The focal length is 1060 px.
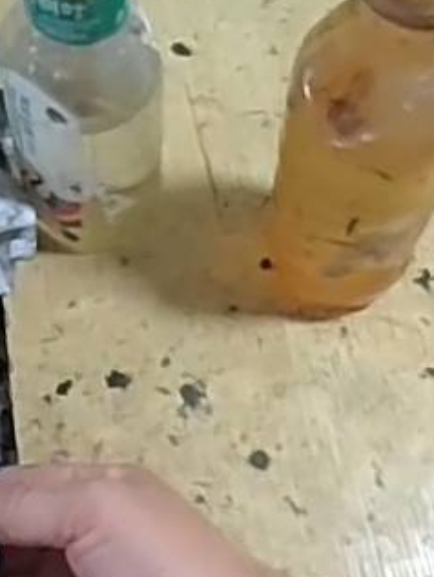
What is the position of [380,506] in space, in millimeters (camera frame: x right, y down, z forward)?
(74, 99, 483)

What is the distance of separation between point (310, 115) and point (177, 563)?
0.593 ft

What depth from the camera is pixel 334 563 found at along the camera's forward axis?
468mm

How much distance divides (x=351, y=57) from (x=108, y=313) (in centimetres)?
18.4

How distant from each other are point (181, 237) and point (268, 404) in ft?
0.318

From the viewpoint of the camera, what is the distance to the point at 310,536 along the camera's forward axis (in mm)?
472

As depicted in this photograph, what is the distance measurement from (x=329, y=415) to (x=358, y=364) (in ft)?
0.102

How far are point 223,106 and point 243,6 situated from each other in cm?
7.0

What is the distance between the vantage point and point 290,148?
1.432ft

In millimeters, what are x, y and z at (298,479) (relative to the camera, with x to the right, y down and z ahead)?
(37, 87, 483)

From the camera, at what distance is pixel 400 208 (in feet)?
1.422

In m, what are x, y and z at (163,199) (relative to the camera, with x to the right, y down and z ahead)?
(-0.027, -0.045, 0.539)

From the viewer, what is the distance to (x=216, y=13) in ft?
1.957

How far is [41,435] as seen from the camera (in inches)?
18.98

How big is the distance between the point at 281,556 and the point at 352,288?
12.5 centimetres

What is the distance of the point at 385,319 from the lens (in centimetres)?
52.4

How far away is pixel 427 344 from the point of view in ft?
1.707

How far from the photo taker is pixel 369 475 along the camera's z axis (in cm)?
48.8
